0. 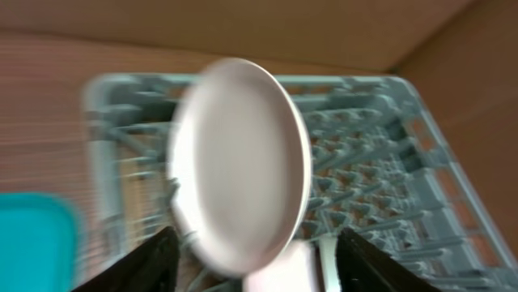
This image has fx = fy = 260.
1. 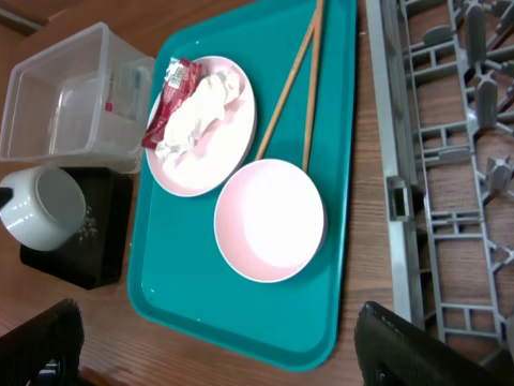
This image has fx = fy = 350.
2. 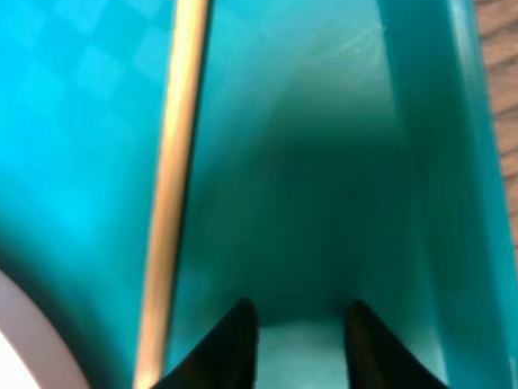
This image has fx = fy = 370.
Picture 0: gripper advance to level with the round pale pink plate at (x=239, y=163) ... 14.7 cm
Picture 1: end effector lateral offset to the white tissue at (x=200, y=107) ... 2.4 cm left
